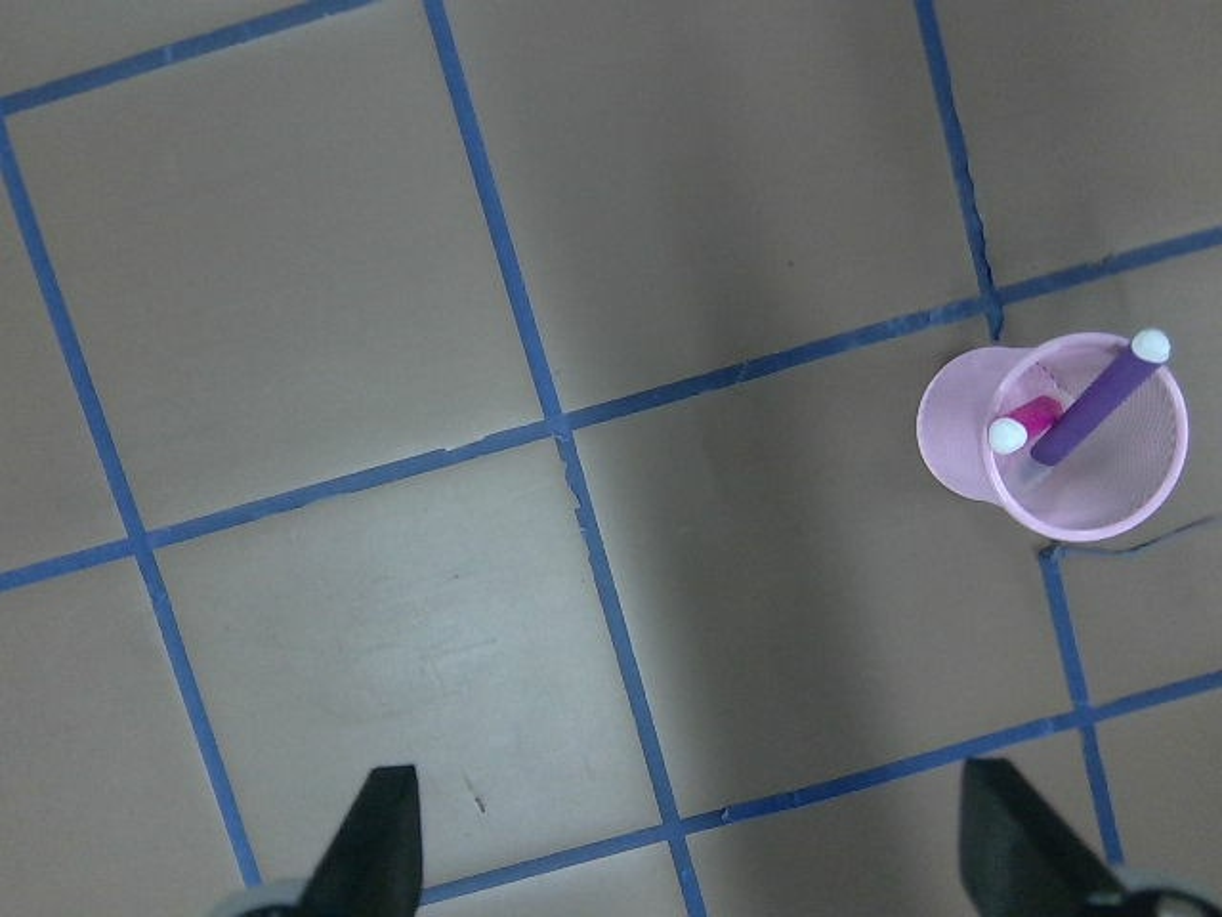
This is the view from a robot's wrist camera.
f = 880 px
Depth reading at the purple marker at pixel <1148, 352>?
roughly 36.2 cm
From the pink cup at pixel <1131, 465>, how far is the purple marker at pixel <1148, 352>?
roughly 7.1 cm
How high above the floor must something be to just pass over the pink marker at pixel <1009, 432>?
roughly 11.3 cm
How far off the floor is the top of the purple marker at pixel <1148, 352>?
roughly 11.9 cm
